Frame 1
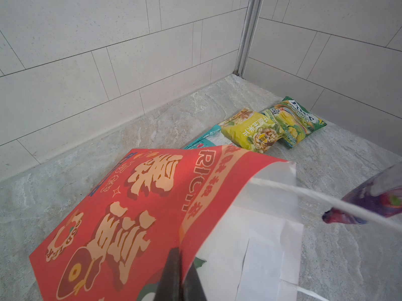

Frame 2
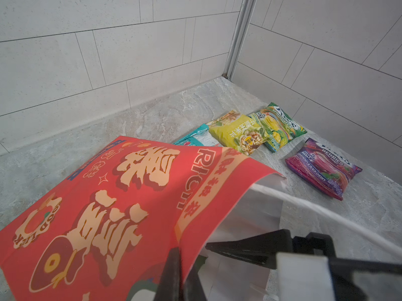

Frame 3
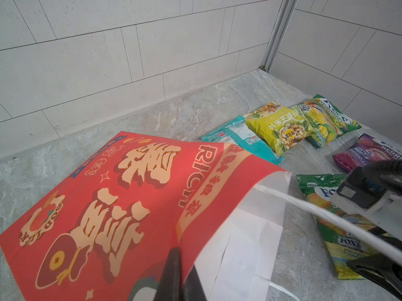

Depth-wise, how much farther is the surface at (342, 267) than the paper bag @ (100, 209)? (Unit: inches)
5.9 inches
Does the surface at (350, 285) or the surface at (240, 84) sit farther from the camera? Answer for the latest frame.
the surface at (240, 84)
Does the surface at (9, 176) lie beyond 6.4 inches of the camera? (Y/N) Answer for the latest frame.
Y
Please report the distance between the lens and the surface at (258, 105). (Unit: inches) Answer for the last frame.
21.4 inches
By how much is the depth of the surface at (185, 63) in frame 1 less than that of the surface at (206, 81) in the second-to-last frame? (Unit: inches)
5.8 inches
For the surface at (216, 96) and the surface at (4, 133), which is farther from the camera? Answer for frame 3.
the surface at (216, 96)
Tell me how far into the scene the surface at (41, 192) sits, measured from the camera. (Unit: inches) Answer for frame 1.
13.1 inches
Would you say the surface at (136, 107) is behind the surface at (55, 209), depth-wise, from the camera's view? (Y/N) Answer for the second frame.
Y
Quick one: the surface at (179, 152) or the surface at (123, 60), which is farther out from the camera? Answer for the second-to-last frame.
the surface at (123, 60)
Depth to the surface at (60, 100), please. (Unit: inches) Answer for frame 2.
14.9 inches
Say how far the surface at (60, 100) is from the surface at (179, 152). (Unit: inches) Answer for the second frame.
15.9 inches
